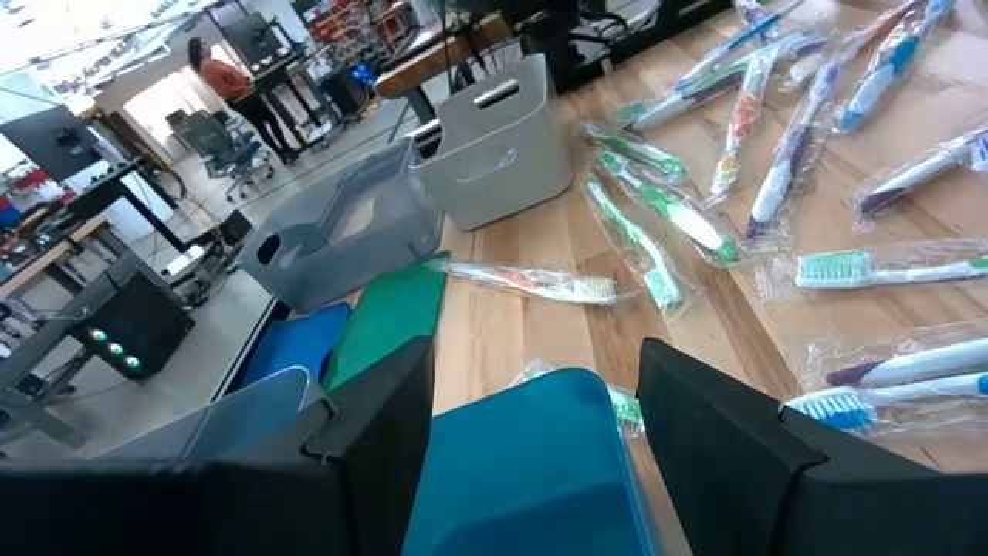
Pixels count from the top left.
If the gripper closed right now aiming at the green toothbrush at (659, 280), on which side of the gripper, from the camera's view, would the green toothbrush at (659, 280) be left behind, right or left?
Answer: Right
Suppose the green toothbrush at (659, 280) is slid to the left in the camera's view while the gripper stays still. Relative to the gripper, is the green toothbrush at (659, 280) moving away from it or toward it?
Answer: Toward it
